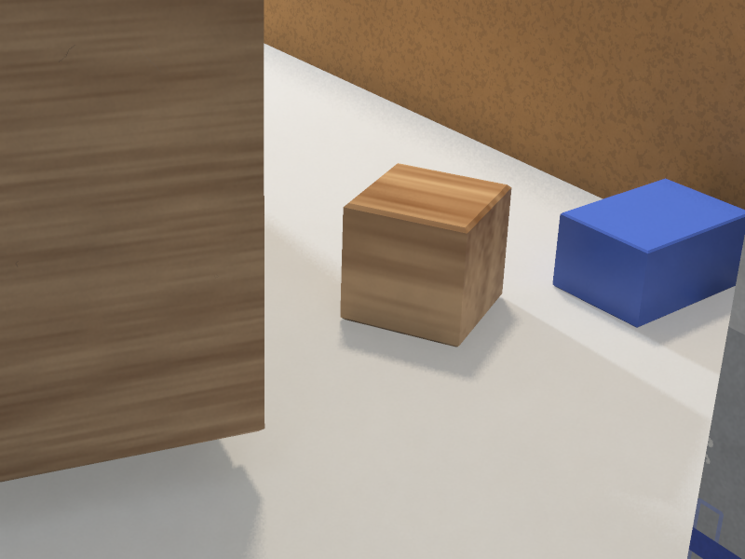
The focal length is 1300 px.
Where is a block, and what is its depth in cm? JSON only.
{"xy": [424, 252], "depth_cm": 29.9}
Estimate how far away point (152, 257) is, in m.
0.23
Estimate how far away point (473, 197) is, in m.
0.31
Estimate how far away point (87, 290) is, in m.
0.22
